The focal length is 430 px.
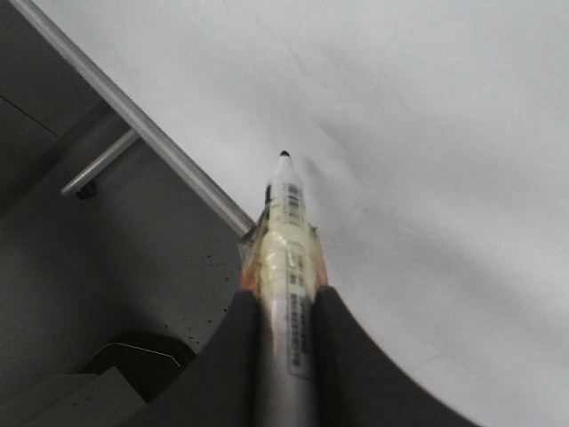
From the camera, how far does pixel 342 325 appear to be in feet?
0.305

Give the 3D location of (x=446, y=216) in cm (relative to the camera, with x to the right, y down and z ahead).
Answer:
(6.5, 0.5, 17.9)

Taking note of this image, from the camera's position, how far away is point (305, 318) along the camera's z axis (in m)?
0.103

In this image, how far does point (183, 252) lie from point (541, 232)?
3.565 ft

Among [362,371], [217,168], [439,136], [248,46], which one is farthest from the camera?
[217,168]

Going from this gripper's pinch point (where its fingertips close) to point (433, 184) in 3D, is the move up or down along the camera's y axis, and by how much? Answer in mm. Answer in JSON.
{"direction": "up", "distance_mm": 40}

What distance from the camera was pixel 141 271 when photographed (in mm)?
1166

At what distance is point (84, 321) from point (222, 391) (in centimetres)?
122.0

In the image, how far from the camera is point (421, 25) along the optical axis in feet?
0.492

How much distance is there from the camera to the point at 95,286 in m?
1.165

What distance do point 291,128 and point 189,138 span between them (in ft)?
0.305

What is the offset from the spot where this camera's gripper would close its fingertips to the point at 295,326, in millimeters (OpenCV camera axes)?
(1, -4, -17)

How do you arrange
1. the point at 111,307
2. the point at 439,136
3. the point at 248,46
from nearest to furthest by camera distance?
the point at 439,136, the point at 248,46, the point at 111,307

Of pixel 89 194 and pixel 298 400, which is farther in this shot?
pixel 89 194

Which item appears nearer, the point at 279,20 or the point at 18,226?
the point at 279,20

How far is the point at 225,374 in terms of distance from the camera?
2.97 inches

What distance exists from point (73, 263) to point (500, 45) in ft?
4.116

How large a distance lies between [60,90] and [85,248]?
421 millimetres

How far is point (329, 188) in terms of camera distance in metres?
0.218

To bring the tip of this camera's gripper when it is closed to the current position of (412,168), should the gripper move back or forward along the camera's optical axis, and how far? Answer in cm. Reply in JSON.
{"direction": "forward", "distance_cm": 6.2}

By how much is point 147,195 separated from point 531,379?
1153 millimetres

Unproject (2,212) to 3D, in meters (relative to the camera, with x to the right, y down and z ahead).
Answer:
(-0.798, 0.022, 1.226)

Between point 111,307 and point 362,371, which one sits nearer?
point 362,371

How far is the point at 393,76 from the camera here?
0.546ft

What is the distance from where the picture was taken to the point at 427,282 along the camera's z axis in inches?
8.00

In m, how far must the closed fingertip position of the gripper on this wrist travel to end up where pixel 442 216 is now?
0.093

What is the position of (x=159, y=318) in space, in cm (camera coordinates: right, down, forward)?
(-33.1, 29.5, 112.6)
